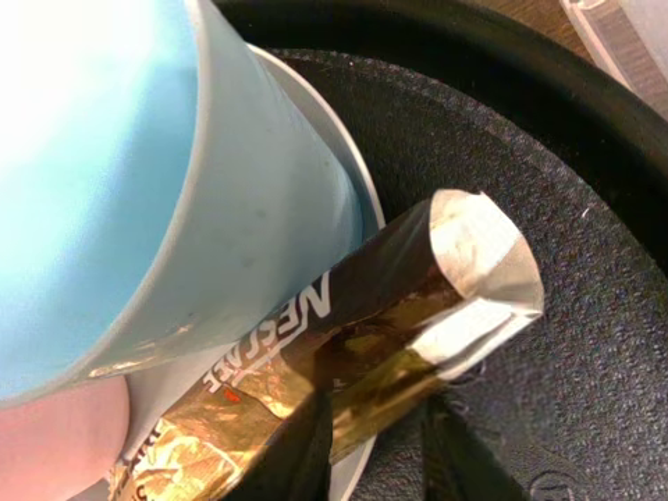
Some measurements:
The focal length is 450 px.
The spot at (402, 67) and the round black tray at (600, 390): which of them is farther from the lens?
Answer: The more distant is the spot at (402, 67).
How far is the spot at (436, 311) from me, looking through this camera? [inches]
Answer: 3.3 in or so.
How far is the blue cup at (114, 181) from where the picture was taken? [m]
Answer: The camera is 0.104 m from the blue cup at (114, 181).
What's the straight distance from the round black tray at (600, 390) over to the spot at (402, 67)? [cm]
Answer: Roughly 11.2 cm in a straight line.
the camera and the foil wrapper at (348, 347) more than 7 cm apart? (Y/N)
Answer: Y
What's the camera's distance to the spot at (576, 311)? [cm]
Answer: Around 11.5 cm.
